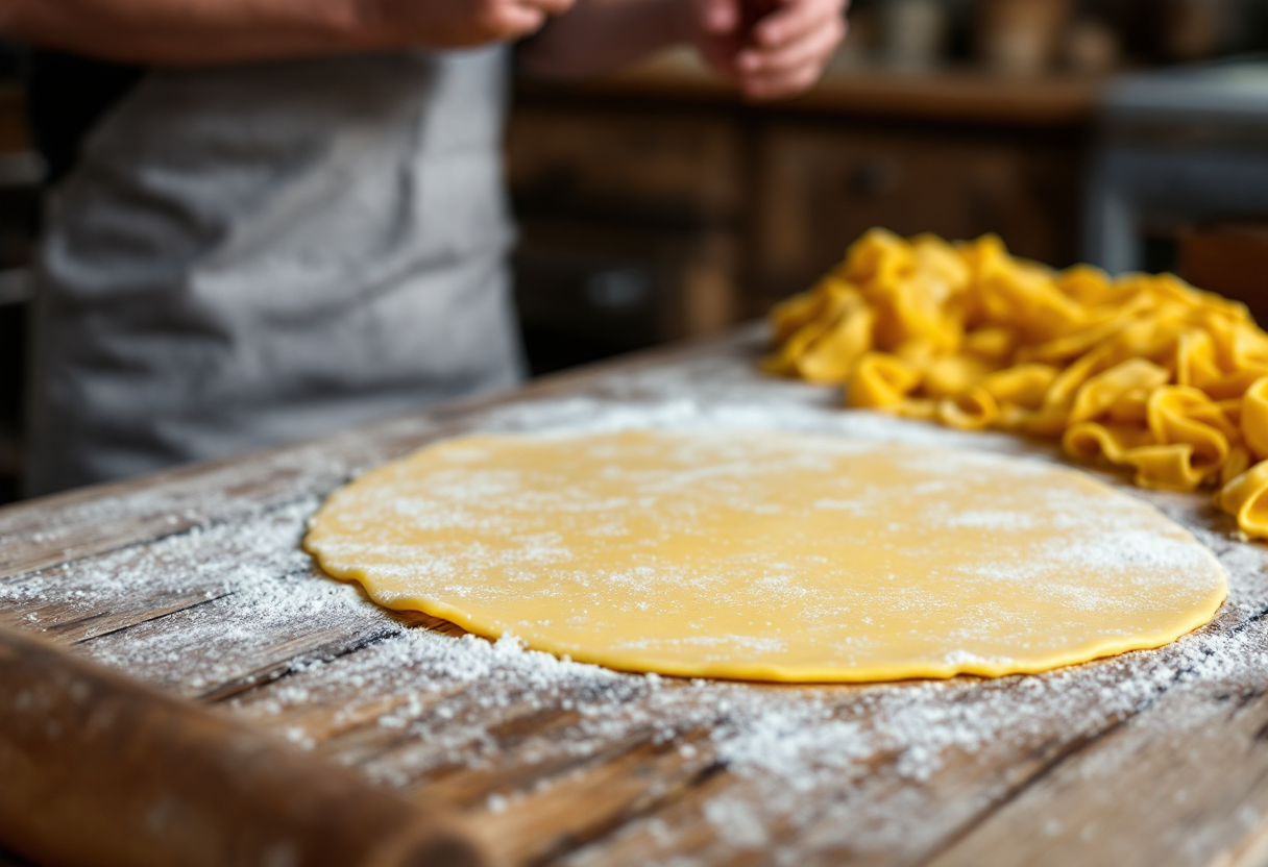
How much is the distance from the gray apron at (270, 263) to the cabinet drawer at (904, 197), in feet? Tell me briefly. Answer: They're about 3.8 feet apart.
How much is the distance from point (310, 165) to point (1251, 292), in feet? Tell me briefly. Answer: They're about 2.5 feet apart.
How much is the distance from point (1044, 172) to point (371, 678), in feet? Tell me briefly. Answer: They're about 4.9 feet apart.
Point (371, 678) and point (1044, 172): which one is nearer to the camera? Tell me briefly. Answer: Point (371, 678), it seems.
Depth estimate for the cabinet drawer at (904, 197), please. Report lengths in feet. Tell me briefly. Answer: I'd say 8.4 feet.
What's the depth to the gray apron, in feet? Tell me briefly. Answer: Close to 5.2 feet.
